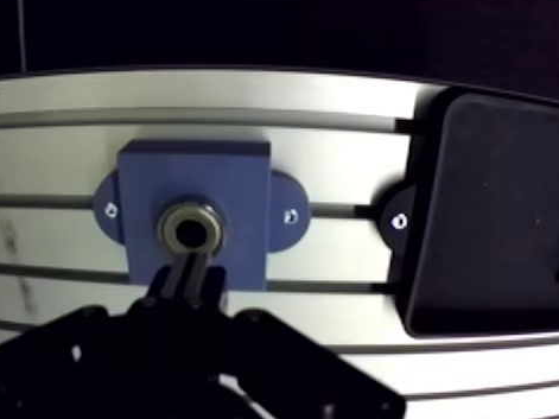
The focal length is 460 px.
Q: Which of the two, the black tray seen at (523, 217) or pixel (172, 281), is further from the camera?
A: The black tray seen at (523, 217).
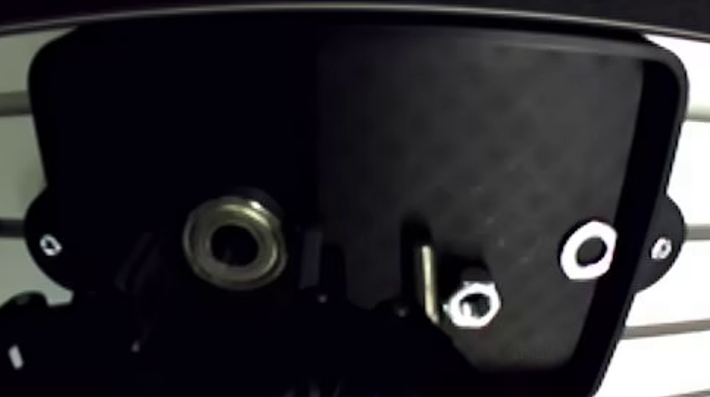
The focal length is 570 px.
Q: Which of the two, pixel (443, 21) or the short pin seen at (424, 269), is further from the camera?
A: The short pin seen at (424, 269).
